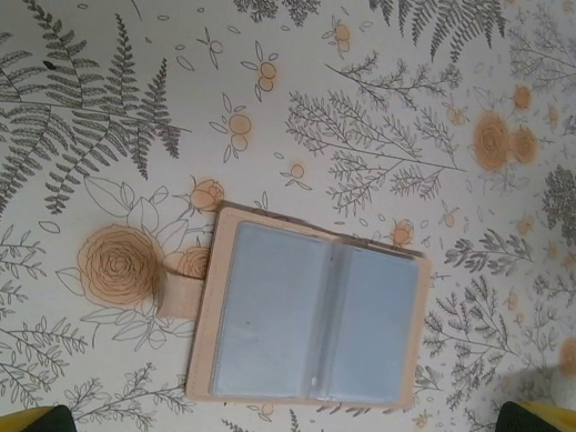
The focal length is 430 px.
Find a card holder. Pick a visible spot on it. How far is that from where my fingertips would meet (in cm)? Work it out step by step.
Where the fingertips would meet: pixel (285, 424), depth ≈ 9.4 cm
Card holder: pixel (311, 320), depth ≈ 25.5 cm
Ahead = object depth - fingertip depth = 25.5 - 9.4 = 16.1 cm
Right of the fingertips ≈ 1.9 cm
Down from the fingertips ≈ -0.2 cm
Total distance = √(ahead² + right² + down²) = √(16.1² + 1.9² + (-0.2)²) = 16.2 cm
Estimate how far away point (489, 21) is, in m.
0.332
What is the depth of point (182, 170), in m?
0.225
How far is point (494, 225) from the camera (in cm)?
34.2
